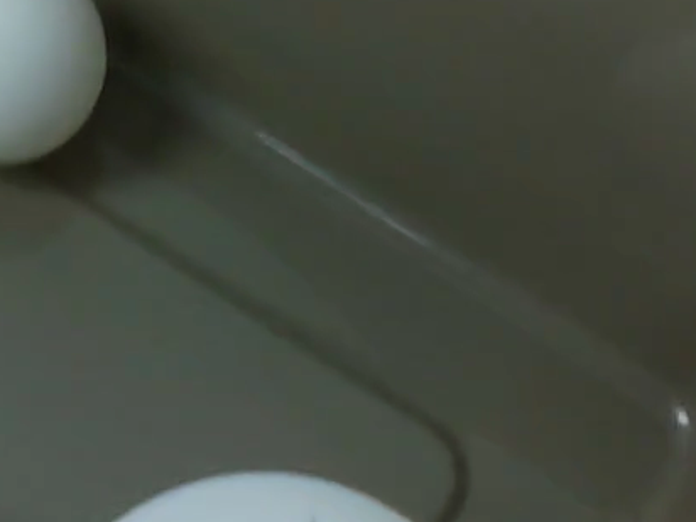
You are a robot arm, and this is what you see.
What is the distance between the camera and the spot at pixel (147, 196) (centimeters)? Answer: 29.9 centimeters
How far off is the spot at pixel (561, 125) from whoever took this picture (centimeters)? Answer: 27.6 centimeters
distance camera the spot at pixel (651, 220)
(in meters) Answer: 0.281 meters
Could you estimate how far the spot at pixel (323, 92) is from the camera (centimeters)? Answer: 30.0 centimeters
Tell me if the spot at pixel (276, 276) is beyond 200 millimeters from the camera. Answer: Yes
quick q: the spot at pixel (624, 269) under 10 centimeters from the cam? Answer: No
